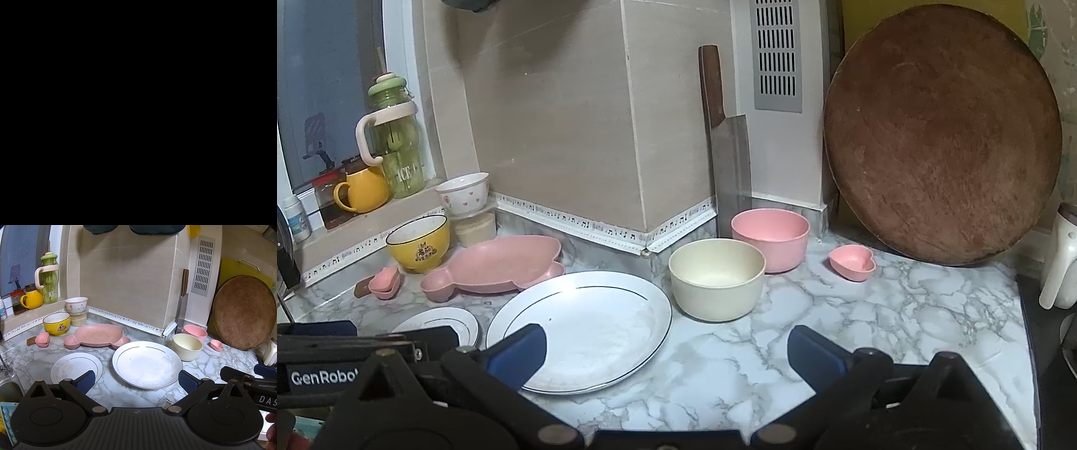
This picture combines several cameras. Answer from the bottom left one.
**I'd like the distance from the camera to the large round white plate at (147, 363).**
40.1 cm.

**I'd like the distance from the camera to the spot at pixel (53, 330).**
45.0 cm.

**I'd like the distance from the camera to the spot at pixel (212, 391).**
7.9 cm.

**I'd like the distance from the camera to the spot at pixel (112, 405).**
26.8 cm.

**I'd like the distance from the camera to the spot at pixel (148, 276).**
40.0 cm.

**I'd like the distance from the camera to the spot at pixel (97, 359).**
37.7 cm.

